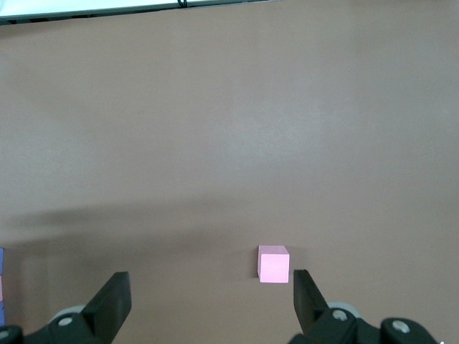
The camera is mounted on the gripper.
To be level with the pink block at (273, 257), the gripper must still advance four hundred millimetres.
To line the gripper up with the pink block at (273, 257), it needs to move one hundred three millimetres to the right.
